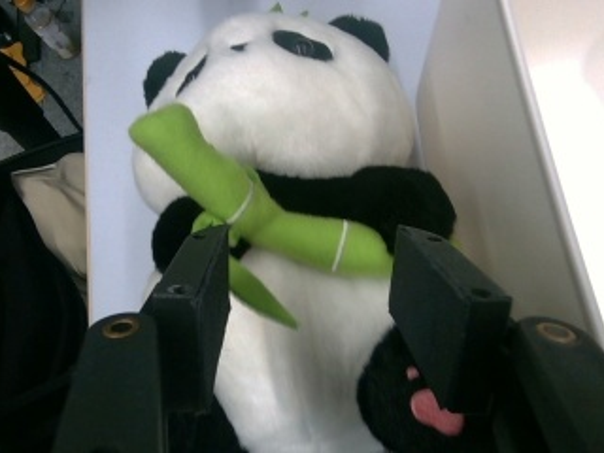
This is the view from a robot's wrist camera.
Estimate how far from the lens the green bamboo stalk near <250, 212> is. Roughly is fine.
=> That's 14 centimetres.
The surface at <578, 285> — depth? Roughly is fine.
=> I'd estimate 10 centimetres.
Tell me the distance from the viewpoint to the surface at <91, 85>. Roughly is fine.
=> It's 30 centimetres away.
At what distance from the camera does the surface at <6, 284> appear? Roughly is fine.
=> Around 32 centimetres.
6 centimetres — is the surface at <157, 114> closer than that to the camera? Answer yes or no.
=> no
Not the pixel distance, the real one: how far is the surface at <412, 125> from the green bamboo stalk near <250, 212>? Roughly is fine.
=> approx 11 centimetres
